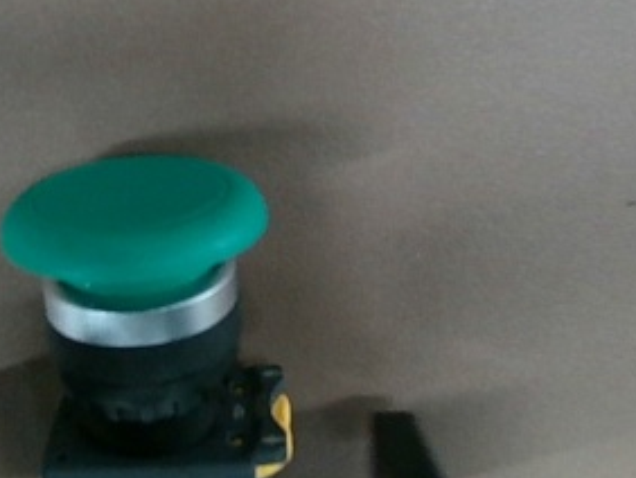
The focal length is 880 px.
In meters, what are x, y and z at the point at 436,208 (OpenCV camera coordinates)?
(0.019, -0.005, 0.147)

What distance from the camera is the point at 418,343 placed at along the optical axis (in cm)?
15.5

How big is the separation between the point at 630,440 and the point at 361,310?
0.177ft

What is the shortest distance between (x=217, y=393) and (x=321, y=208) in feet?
0.111

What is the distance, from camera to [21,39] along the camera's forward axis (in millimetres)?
131

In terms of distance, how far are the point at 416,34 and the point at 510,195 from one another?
31 mm

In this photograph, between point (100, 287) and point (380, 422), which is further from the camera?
point (380, 422)

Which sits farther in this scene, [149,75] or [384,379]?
[384,379]

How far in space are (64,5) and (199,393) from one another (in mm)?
63

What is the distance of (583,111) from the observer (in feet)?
0.469

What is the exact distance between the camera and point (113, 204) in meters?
0.126

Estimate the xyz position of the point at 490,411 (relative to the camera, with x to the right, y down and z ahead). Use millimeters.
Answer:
(29, 29, 161)

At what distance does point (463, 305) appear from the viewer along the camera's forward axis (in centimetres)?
15.3

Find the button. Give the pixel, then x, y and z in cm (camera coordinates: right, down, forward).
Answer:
[136, 282], at (-2.5, 0.6, 11.9)

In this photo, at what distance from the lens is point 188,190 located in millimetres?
129

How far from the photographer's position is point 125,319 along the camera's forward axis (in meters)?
0.120

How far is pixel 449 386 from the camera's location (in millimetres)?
159
